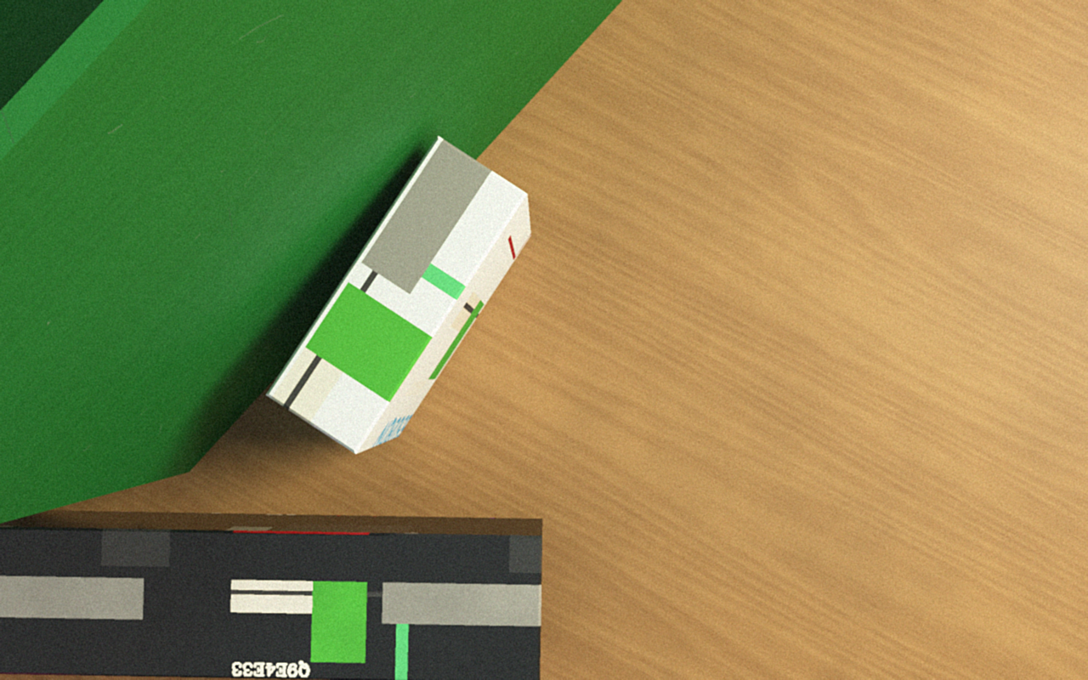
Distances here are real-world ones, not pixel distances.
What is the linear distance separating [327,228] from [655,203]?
129 mm

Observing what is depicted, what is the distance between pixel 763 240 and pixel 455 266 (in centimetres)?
13.0

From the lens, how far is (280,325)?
11.57 inches

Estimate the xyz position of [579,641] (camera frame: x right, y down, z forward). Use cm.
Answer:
(1.2, 10.4, 33.9)

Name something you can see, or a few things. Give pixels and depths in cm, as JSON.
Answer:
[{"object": "box", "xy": [406, 301], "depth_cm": 26.4}]

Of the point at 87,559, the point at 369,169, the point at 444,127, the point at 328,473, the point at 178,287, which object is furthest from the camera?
the point at 328,473

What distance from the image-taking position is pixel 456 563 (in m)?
0.302

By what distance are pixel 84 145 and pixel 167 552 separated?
0.197 meters

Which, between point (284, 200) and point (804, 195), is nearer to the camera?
point (284, 200)

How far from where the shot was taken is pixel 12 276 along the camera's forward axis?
147mm

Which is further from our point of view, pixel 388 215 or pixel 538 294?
pixel 538 294

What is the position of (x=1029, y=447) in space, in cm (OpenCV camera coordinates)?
(16.9, 3.7, 34.1)

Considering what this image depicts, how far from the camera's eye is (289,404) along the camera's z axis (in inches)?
10.33

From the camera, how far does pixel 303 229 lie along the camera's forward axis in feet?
0.802

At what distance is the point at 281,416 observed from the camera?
34.2 cm

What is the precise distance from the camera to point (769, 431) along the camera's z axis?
0.342 meters

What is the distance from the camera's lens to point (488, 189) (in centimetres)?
26.5

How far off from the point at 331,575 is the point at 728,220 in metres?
0.178
